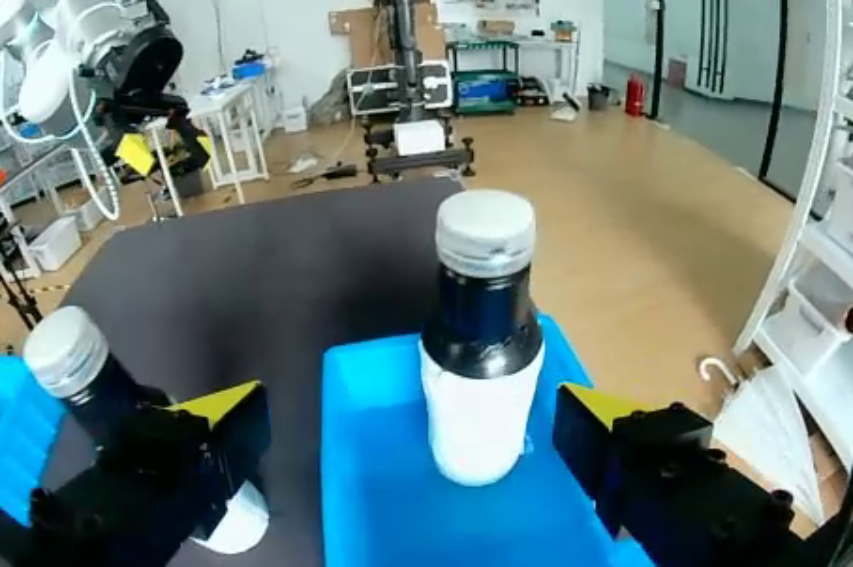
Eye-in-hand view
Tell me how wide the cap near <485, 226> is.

4 centimeters

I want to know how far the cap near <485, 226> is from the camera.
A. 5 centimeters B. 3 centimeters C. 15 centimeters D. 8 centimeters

C.

